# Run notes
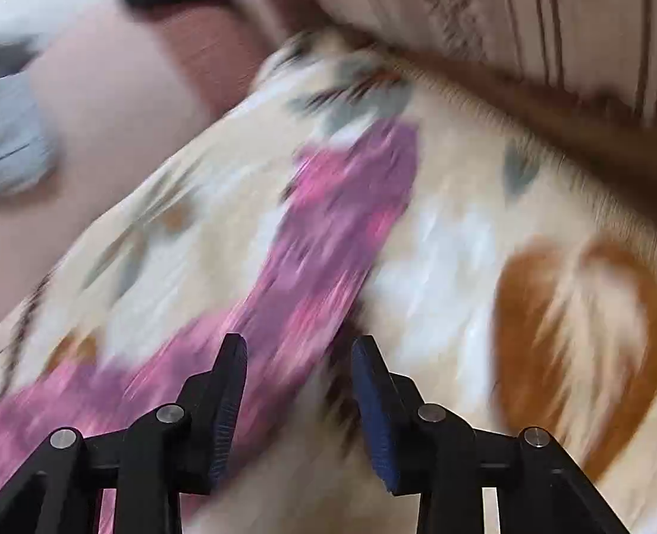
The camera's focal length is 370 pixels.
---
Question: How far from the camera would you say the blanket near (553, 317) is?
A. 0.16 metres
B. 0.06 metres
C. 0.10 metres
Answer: A.

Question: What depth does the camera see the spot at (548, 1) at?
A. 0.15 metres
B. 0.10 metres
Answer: A.

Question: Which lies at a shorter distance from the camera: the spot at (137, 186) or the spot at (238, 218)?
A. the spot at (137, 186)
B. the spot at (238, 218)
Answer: B.

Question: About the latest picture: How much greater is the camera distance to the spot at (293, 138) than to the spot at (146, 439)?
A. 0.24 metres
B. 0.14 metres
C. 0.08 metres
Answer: A.

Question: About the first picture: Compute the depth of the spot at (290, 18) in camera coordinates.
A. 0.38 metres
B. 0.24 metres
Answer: A.

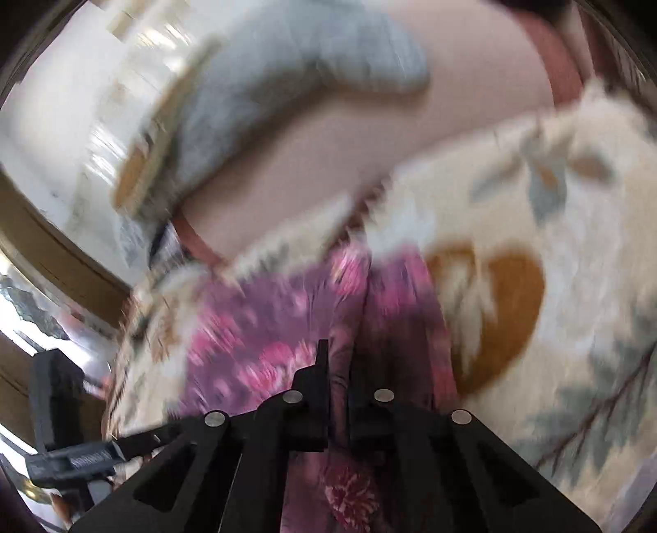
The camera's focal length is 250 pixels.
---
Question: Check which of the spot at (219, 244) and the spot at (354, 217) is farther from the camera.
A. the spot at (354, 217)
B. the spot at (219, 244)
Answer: B.

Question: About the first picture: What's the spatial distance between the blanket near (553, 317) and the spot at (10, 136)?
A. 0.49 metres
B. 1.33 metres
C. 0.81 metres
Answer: A.

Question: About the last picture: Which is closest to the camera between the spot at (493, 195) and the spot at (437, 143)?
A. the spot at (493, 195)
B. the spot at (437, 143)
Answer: A.

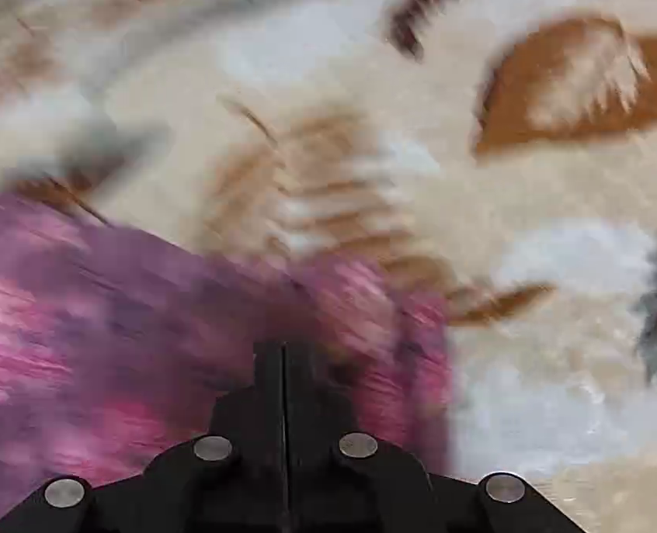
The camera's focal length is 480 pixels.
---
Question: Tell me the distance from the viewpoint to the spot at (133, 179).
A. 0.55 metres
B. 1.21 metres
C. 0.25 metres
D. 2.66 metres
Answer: C.

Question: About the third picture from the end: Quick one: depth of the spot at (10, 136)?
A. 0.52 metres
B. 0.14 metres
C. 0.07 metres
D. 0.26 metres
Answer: D.

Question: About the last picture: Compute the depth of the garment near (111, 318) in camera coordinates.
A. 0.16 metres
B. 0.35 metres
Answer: A.

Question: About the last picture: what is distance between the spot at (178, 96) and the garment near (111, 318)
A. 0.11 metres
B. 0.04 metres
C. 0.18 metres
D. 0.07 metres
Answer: C.

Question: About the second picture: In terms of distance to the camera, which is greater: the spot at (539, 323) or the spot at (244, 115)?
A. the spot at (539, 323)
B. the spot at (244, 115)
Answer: B.

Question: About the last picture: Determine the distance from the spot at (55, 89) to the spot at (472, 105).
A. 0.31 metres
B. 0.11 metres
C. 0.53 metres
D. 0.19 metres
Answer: A.

